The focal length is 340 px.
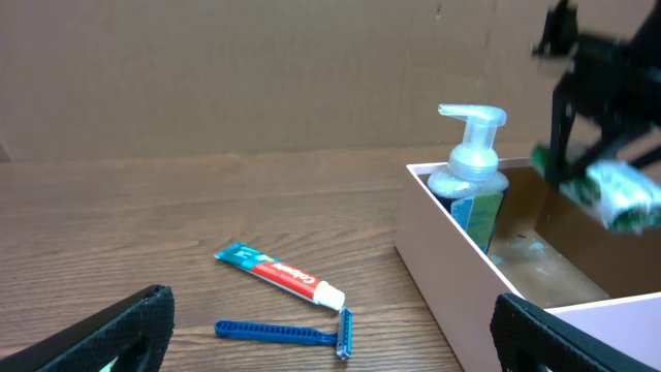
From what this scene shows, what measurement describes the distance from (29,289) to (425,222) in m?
0.380

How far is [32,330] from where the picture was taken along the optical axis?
0.280m

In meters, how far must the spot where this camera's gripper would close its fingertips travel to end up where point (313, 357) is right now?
0.199

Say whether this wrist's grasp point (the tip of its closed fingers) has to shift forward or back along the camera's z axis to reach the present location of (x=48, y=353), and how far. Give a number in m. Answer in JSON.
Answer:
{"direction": "back", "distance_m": 0.037}

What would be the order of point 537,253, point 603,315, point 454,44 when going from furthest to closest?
point 454,44
point 537,253
point 603,315

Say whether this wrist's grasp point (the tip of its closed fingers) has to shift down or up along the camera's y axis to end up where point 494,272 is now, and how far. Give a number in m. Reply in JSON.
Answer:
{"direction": "down", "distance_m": 0.019}

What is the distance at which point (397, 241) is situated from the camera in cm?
37.9

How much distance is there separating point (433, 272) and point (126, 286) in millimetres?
291

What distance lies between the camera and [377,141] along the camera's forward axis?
63.5 centimetres

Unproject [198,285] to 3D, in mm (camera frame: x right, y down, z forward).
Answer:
(-130, 97, 328)

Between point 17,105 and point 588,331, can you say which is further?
point 17,105

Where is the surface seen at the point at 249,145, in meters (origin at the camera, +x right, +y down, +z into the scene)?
(-0.147, -0.075, 0.602)

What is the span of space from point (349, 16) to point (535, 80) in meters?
0.372

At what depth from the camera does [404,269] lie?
0.355 metres

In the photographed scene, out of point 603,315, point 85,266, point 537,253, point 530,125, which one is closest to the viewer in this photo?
point 603,315

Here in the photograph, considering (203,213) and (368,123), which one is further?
(368,123)

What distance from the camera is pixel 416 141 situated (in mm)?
648

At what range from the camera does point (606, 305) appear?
0.610 ft

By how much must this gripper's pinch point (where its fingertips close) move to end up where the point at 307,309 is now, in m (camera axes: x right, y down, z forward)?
(-0.021, 0.078, 0.211)

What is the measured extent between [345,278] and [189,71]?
1.338 ft

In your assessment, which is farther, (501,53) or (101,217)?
(501,53)

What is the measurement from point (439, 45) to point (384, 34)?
3.90 inches

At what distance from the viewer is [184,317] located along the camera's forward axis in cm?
29.5

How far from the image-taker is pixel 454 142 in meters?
0.661

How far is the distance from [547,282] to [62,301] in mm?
471

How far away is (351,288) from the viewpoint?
12.93 inches

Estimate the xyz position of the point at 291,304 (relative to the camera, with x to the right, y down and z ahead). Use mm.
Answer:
(-37, 109, 310)
